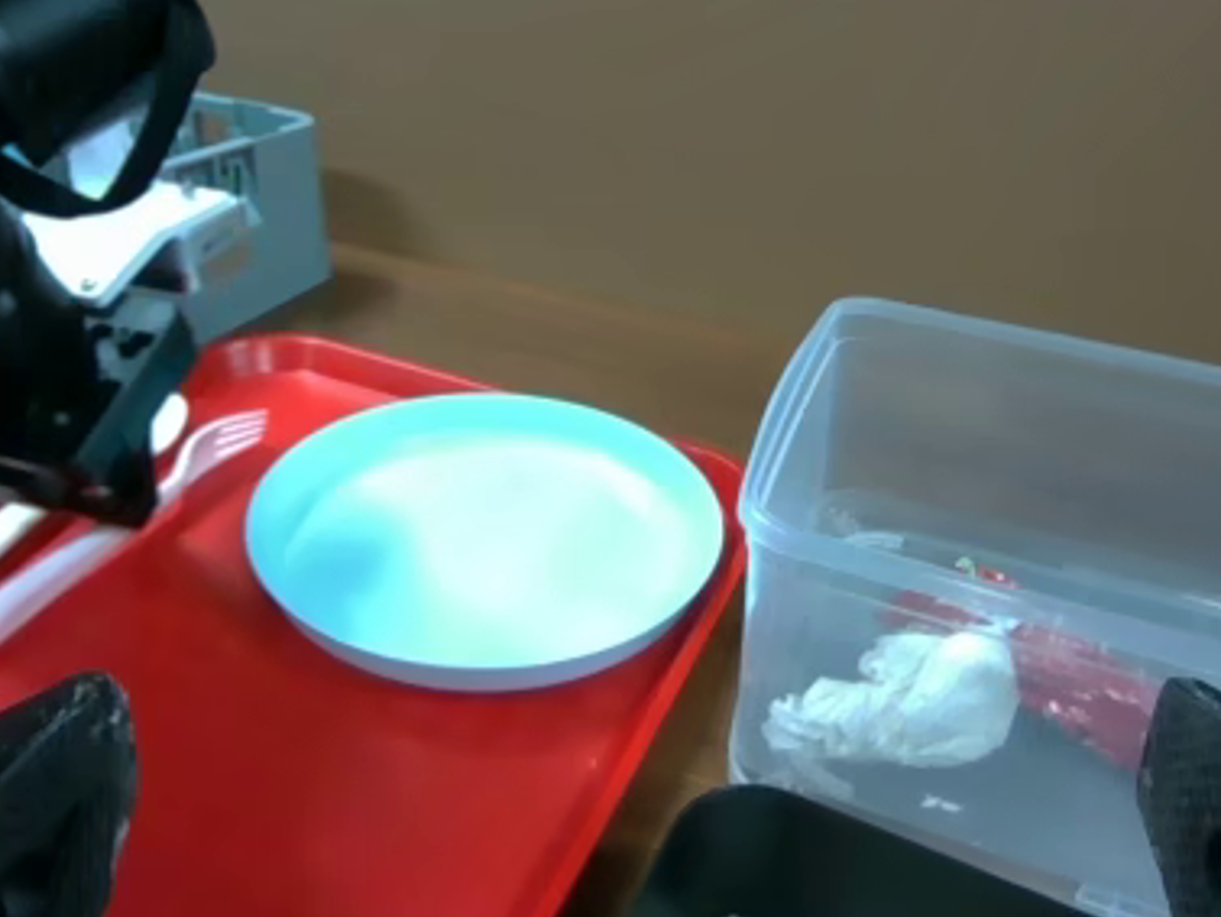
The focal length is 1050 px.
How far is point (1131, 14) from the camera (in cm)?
49.8
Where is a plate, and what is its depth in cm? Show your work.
Location: (487, 526)
Opposite edges: (247, 541), (720, 541)
Apparent size = 720 - 247 = 473 px
Actual size ≈ 17.8 cm
Distance from the camera = focal length × actual size / apparent size = 1050 × 17.8 / 473 = 39.5 cm
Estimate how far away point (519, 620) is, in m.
0.378
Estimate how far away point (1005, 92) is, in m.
0.533
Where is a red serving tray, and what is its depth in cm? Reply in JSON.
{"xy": [357, 798], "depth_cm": 30.5}
